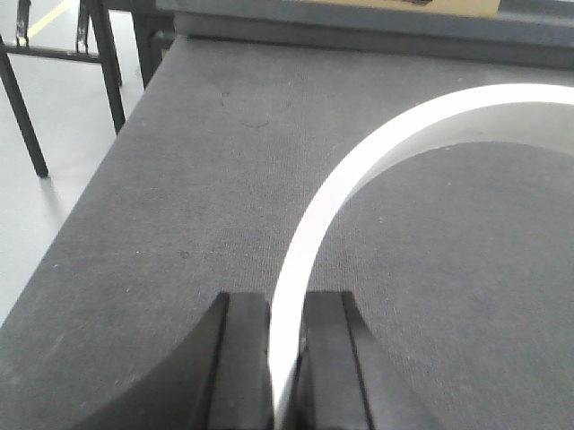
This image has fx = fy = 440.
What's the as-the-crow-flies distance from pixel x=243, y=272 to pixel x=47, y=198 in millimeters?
1511
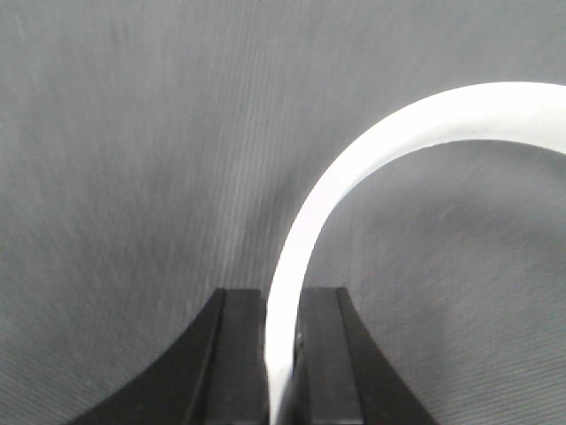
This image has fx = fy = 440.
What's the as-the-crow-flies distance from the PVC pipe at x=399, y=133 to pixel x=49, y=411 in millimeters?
140
